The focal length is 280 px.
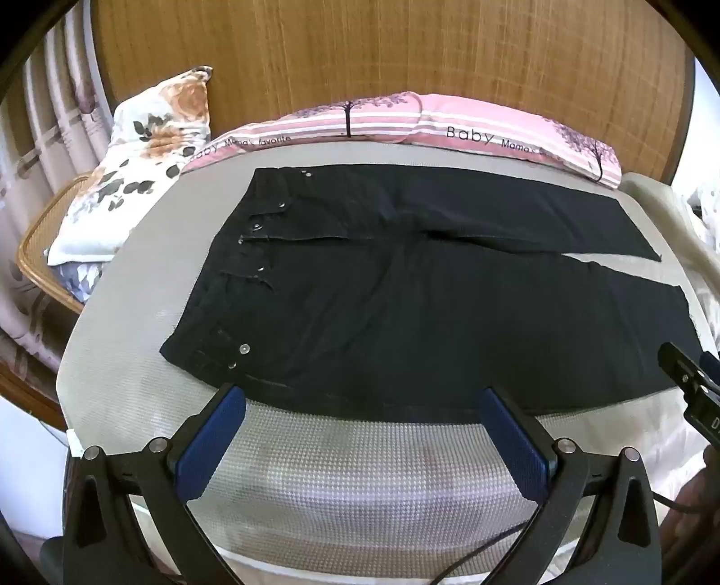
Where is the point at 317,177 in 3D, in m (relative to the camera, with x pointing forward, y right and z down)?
(0.402, -0.068, -0.201)

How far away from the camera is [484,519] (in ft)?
0.464

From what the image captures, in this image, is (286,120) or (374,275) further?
(286,120)

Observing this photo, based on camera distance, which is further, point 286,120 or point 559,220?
point 286,120

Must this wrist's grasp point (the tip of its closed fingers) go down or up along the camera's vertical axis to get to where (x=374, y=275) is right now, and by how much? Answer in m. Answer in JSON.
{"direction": "up", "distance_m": 0.064}

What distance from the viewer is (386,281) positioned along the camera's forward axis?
273 millimetres

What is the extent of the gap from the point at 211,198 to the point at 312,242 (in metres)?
0.267

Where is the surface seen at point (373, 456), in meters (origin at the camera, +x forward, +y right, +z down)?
(0.179, 0.009, 0.110)

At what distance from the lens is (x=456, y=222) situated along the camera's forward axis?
308 millimetres

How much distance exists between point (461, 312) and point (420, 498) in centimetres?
16.7

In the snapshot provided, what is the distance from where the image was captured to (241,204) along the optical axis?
1.206ft

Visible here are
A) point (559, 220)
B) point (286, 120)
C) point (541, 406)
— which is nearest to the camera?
point (541, 406)

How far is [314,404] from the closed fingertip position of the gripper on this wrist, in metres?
0.091

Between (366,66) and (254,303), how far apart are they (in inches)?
24.45

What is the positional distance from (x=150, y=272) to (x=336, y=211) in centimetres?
28.8

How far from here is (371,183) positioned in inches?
15.20

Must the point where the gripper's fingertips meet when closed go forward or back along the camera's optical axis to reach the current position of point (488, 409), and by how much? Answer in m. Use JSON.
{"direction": "back", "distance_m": 0.030}

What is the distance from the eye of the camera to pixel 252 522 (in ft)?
0.492

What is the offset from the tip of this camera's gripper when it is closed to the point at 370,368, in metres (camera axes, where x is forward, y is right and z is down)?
(0.090, 0.008, 0.017)

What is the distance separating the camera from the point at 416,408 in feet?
0.654

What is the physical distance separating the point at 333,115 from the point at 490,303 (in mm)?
458

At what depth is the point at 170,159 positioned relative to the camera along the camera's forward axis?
0.521 m

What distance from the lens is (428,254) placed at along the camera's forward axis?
0.292 meters

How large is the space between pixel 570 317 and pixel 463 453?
191 mm

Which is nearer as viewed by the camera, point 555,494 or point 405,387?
point 555,494

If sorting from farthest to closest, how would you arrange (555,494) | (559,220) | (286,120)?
(286,120) → (559,220) → (555,494)

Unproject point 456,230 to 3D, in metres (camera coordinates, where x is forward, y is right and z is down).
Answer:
(0.299, 0.111, -0.085)
